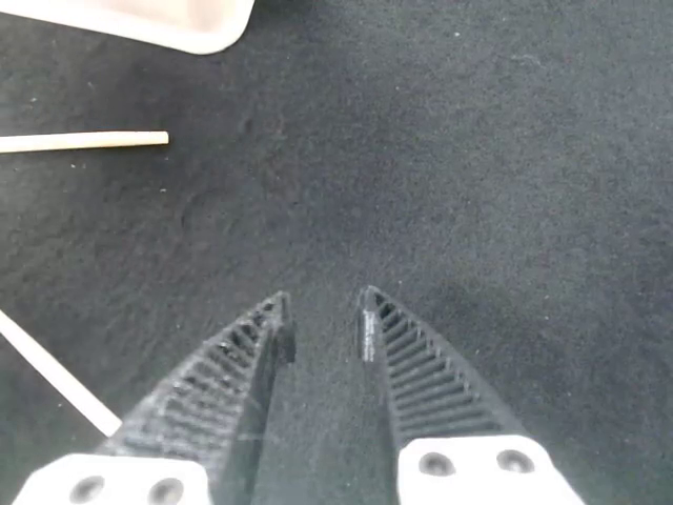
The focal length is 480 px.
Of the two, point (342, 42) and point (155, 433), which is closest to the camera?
point (155, 433)
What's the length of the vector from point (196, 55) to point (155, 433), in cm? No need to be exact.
16
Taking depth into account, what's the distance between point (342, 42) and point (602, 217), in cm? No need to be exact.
12
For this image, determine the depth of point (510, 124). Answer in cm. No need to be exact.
19
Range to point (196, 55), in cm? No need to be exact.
20
